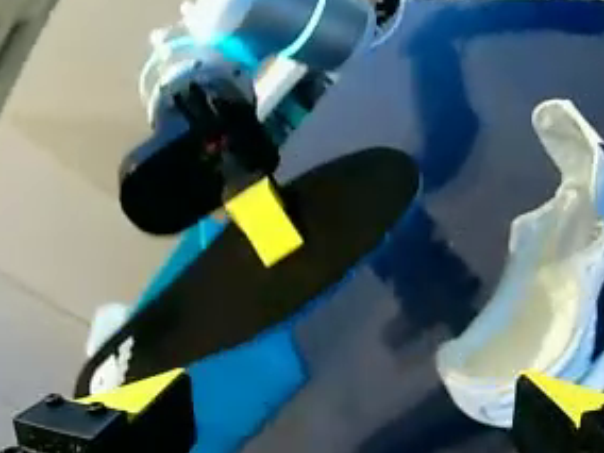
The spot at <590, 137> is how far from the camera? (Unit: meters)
0.193 meters.
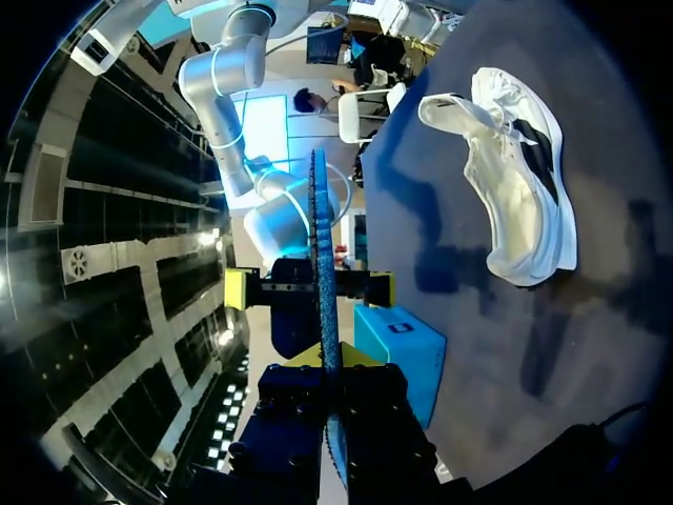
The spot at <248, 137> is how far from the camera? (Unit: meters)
1.551 meters.
